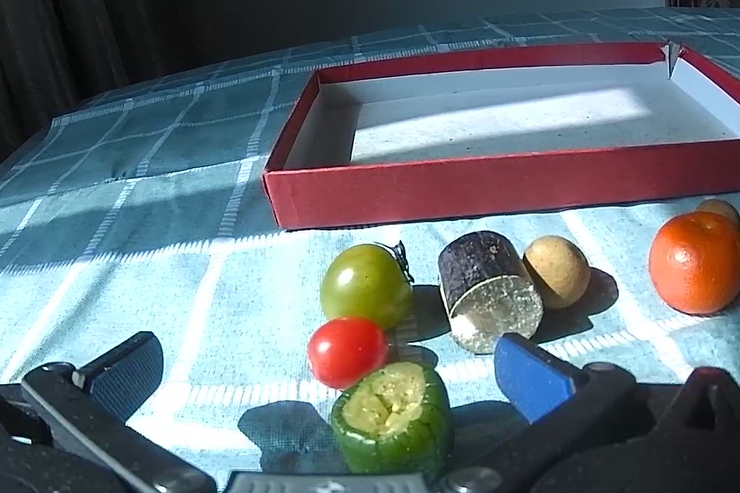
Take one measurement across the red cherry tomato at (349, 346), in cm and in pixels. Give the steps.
Physical span ≈ 2.8 cm
Edges: (310, 370), (381, 328)
Span in the image = √((381 − 310)² + (370 − 328)²) = 82 px
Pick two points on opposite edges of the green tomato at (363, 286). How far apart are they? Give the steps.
Physical span ≈ 3.4 cm
Edges: (320, 286), (411, 288)
Span in the image = √((411 − 320)² + (288 − 286)²) = 91 px
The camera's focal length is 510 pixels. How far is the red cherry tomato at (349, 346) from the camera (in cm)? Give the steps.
Depth = focal length × physical span ÷ span in the image = 510 × 2.8 ÷ 82 = 17.4 cm
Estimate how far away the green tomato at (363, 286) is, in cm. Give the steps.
Depth = focal length × physical span ÷ span in the image = 510 × 3.4 ÷ 91 = 19.1 cm
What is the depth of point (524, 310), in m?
0.164
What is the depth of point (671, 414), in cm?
6.7
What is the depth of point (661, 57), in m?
0.353
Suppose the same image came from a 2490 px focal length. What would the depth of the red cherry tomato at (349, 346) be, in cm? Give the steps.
Depth = focal length × physical span ÷ span in the image = 2490 × 2.8 ÷ 82 = 85.0 cm
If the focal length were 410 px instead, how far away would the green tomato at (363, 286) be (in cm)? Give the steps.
Depth = focal length × physical span ÷ span in the image = 410 × 3.4 ÷ 91 = 15.3 cm
